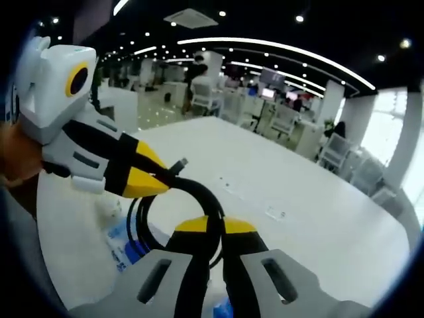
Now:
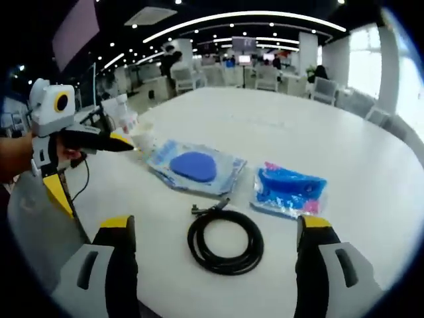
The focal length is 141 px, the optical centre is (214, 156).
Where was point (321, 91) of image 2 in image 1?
[334, 148]
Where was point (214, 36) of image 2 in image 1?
[246, 60]
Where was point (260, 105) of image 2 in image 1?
[266, 171]
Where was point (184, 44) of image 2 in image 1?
[215, 58]
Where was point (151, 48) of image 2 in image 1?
[183, 51]
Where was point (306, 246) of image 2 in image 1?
on the gripper
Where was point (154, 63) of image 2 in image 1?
[181, 67]
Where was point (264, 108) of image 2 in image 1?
[269, 177]
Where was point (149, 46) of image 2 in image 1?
[182, 48]
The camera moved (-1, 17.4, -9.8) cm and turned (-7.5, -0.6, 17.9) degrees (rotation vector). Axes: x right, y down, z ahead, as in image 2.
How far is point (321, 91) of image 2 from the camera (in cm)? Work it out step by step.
In image 1: (334, 148)
Lens distortion: too large to triangulate
Estimated depth ≈ 173.1 cm
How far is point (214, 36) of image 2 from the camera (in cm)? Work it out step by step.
In image 1: (246, 60)
Lens distortion: too large to triangulate
Estimated depth ≈ 407.5 cm
